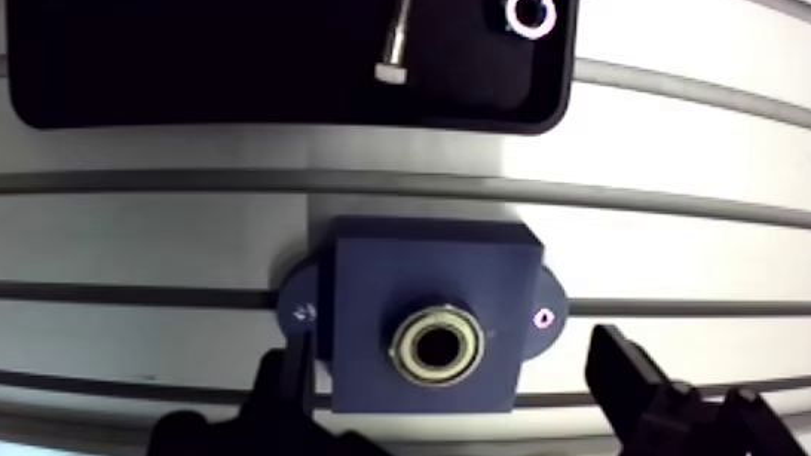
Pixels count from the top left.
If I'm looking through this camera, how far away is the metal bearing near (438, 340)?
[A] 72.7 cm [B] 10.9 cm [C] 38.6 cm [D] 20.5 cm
D

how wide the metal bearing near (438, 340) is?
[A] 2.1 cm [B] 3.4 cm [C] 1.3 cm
B

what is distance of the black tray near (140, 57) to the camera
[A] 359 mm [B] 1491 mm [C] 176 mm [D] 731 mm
C

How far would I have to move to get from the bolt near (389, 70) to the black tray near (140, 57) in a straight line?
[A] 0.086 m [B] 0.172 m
A

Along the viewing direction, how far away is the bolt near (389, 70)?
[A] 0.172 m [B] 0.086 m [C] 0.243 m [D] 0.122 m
A

